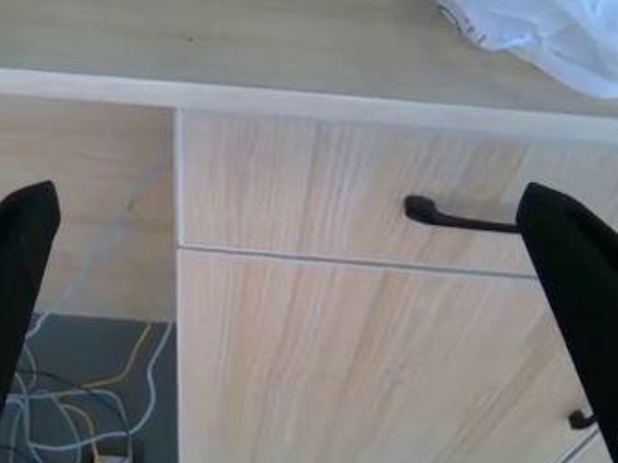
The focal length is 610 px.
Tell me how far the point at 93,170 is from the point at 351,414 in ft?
2.045

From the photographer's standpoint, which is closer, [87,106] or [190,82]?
[190,82]

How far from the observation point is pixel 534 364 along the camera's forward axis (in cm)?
59.0

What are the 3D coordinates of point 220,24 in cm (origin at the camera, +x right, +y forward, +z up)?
(-6.1, 41.6, 14.3)

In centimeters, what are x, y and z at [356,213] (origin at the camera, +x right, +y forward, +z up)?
(3.4, 44.1, 1.3)

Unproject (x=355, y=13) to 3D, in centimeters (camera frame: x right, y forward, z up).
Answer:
(3.3, 45.1, 16.0)

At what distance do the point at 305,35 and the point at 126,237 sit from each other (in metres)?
0.805

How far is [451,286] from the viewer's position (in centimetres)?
50.5

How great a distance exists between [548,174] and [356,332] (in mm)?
213

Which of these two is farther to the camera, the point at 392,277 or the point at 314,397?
the point at 314,397

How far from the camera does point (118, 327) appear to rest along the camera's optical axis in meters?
1.278

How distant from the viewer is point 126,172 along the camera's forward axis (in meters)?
1.019

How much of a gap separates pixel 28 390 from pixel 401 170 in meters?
1.044

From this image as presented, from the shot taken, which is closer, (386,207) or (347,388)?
(386,207)

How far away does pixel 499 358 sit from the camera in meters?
0.581

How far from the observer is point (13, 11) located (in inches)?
15.52

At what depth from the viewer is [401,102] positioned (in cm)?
37.6

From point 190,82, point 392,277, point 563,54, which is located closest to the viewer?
point 190,82

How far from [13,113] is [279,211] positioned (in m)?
0.684

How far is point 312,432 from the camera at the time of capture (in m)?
0.684

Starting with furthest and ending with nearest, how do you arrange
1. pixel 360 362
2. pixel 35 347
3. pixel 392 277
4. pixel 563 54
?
pixel 35 347
pixel 360 362
pixel 392 277
pixel 563 54

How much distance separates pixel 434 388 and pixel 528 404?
0.105 metres

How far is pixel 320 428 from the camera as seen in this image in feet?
2.222
